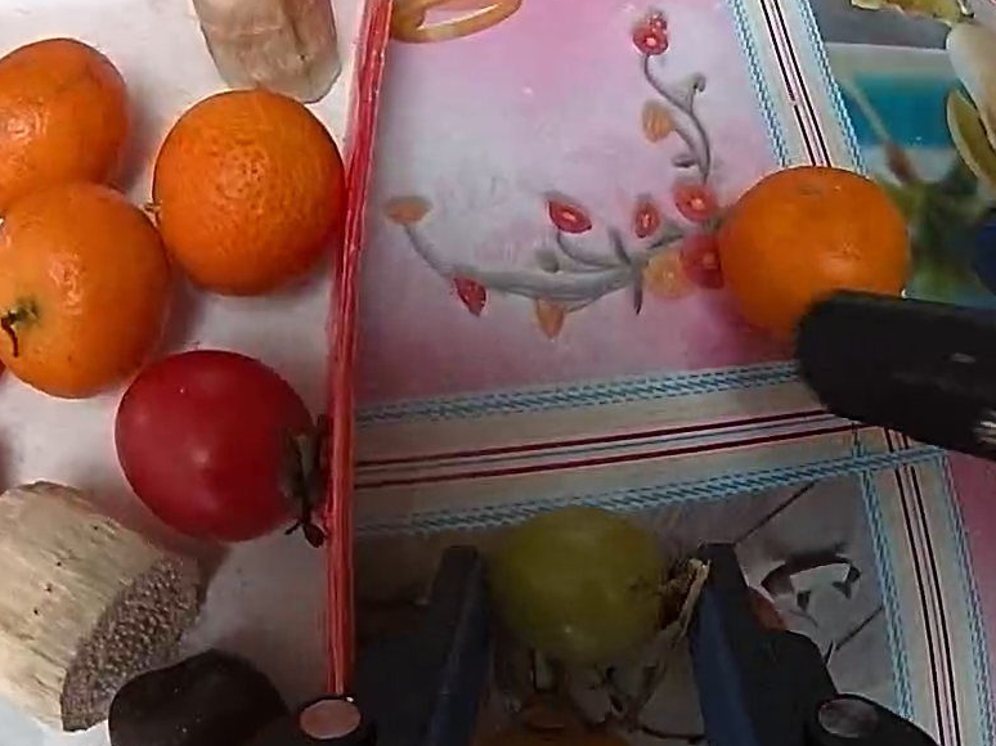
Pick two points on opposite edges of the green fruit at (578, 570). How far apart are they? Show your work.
True size ≈ 2.4 cm
Endpoints: (578, 508), (578, 663)
Size in the image = 663 - 508 = 155 px
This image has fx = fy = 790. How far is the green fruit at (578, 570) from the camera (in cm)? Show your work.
Depth = focal length × true size / size in the image = 790 × 2.4 / 155 = 12.2 cm
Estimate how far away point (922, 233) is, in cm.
16.8
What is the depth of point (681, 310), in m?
0.153
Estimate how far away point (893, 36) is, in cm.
18.7
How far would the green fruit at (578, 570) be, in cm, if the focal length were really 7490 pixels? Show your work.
Depth = focal length × true size / size in the image = 7490 × 2.4 / 155 = 116.0 cm
